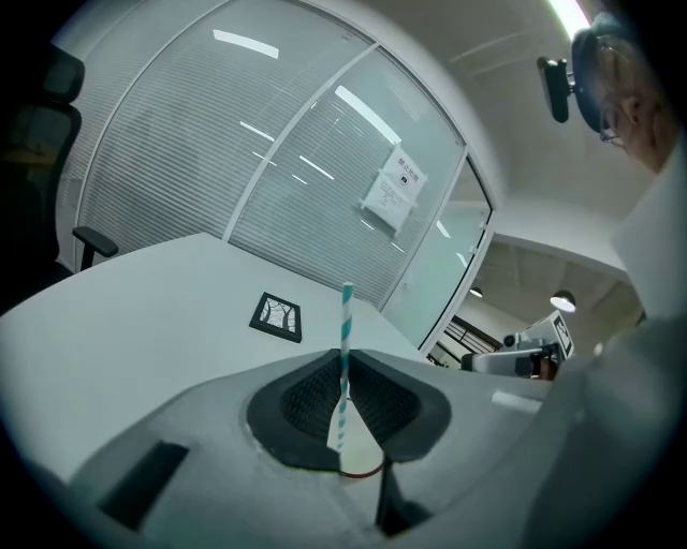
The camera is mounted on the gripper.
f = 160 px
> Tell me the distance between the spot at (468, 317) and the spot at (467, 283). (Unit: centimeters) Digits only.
521.8
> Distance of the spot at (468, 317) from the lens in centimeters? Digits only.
524.1
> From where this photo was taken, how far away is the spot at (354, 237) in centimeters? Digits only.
95.1
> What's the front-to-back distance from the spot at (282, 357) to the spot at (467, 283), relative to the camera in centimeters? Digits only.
134.5
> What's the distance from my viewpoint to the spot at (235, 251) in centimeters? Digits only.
63.0
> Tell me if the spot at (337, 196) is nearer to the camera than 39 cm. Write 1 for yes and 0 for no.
0
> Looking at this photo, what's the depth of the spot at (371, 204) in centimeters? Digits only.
90.6
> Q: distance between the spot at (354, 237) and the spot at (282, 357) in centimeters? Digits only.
79.4
